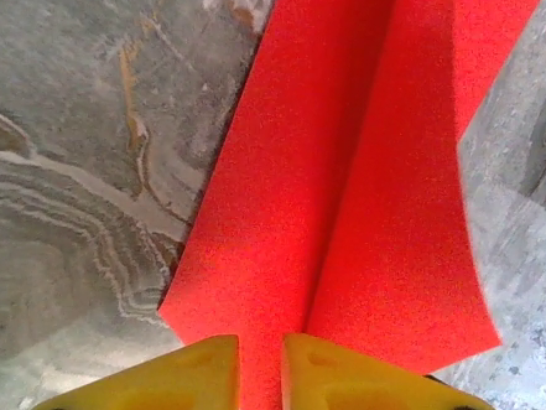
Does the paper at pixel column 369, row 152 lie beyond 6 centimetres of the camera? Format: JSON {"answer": true}
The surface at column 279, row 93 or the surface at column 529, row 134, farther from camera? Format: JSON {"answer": "surface at column 529, row 134"}
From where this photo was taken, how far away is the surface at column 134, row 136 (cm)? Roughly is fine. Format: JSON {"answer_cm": 8}
